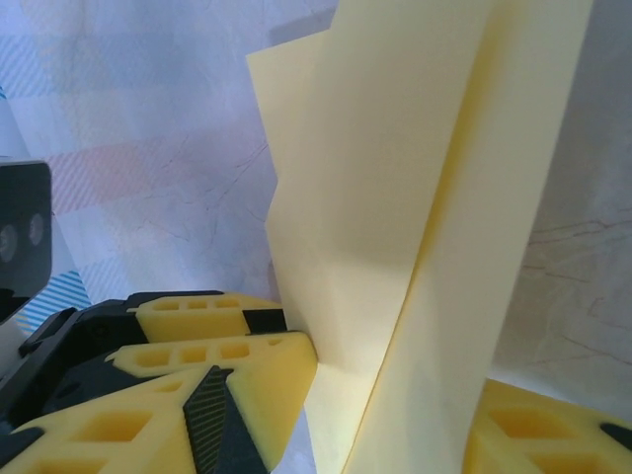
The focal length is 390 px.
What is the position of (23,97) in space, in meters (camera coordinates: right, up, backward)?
(-0.313, 0.153, -0.417)

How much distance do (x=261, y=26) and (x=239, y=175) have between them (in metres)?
0.06

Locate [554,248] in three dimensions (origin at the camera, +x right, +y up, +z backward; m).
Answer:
(0.050, -0.002, -0.079)

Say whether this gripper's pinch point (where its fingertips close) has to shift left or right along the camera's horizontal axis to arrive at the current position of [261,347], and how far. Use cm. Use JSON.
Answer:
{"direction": "left", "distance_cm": 1.8}

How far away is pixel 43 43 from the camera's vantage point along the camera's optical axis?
293 mm

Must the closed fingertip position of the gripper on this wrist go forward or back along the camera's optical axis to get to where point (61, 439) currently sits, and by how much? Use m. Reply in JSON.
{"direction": "back", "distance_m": 0.033}

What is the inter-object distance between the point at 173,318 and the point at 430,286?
9.8 cm

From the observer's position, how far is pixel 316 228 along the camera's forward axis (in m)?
0.12

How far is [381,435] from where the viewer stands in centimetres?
11.7

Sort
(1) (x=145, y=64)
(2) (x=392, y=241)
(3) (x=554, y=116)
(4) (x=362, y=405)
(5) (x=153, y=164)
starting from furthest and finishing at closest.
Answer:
(5) (x=153, y=164), (1) (x=145, y=64), (4) (x=362, y=405), (2) (x=392, y=241), (3) (x=554, y=116)

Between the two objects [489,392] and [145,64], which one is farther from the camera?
[145,64]

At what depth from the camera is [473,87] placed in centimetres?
7.5

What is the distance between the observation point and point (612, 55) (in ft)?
0.21

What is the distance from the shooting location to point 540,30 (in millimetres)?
65

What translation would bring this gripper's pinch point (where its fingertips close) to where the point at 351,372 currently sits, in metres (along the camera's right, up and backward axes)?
(0.012, -0.010, -0.036)

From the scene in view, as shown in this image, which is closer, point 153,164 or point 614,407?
point 614,407

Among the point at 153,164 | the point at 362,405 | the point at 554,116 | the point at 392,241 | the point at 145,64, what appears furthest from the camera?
the point at 153,164

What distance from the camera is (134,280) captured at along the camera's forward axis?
33.1cm

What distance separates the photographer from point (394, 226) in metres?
0.10

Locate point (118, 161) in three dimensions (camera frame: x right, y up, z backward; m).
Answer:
(-0.130, 0.052, -0.260)

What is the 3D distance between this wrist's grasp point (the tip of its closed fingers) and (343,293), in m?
0.03

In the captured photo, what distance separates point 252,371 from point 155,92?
14.4 cm

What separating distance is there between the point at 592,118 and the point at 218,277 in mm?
174

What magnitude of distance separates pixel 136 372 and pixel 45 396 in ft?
0.09

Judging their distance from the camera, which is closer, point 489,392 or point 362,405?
point 489,392

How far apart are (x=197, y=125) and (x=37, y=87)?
29.4cm

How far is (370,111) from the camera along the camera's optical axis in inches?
3.69
